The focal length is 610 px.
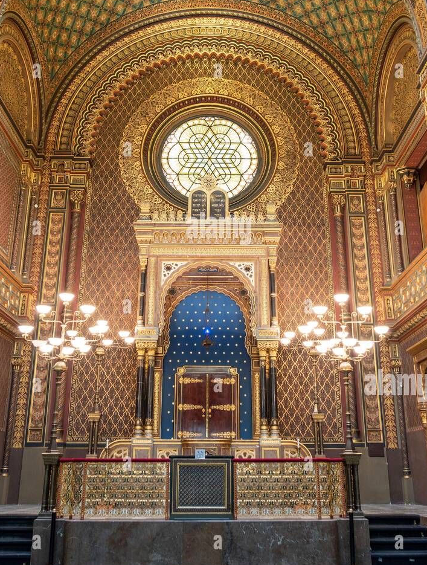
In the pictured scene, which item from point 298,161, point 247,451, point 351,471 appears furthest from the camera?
point 298,161

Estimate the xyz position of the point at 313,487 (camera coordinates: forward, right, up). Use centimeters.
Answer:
(789, 128, -261)

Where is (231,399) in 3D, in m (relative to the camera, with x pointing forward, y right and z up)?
(13.62, 0.39, -2.58)

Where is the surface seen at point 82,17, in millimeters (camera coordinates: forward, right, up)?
(14675, -3199, 6459)

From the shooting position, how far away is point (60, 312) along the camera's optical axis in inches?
543

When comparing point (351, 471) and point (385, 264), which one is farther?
point (385, 264)

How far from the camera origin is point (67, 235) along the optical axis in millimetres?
14427

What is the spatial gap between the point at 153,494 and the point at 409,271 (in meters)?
7.40

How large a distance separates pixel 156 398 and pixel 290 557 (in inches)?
253

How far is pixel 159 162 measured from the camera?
1517 cm

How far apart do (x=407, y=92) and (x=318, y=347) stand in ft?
22.5

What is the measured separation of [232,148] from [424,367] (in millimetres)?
7061

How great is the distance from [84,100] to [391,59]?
7.47m

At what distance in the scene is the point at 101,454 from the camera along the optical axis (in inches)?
490

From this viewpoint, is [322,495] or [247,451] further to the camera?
[247,451]

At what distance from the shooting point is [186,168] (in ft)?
50.3

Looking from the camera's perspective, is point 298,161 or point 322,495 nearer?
point 322,495

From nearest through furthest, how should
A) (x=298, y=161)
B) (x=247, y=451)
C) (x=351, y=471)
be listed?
(x=351, y=471) < (x=247, y=451) < (x=298, y=161)

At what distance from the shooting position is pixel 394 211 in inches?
554

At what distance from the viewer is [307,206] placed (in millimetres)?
14852

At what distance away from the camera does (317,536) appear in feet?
24.4

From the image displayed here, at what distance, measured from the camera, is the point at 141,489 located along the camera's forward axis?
7.78 metres

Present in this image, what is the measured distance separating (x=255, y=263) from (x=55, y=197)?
5072 mm
